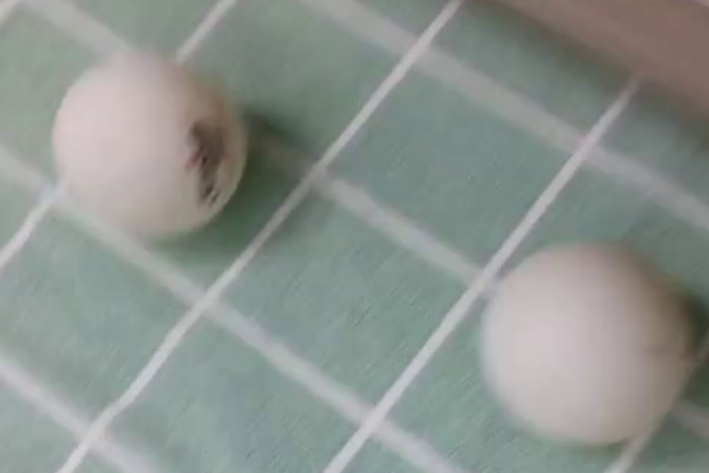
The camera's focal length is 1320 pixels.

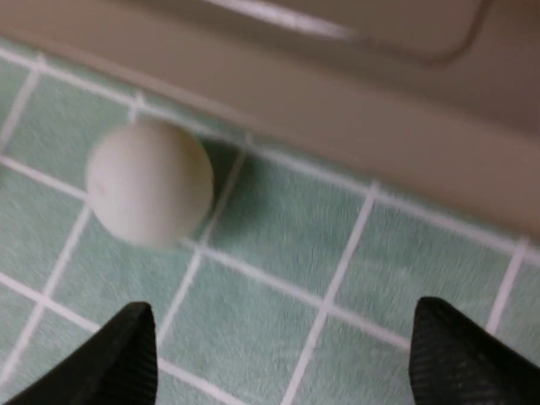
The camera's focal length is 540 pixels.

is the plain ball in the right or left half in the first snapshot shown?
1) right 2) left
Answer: 1) right
